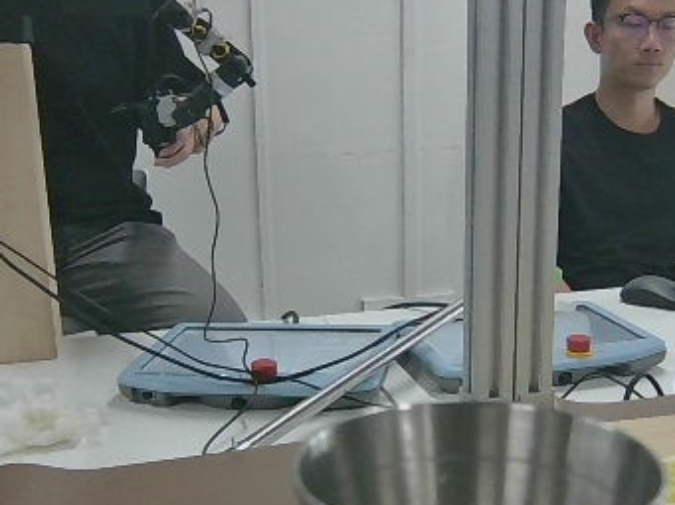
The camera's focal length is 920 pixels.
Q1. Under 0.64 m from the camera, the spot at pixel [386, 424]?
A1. Yes.

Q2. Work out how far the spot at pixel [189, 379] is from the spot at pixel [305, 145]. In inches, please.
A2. Approx. 63.0 in.

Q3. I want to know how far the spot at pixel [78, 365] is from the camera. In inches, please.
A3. Approx. 46.3 in.

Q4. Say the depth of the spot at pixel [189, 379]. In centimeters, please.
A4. Approx. 102.8 cm.

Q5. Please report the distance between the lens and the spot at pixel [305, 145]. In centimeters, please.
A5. Approx. 256.6 cm.

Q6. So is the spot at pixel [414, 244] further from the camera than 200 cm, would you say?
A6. Yes.

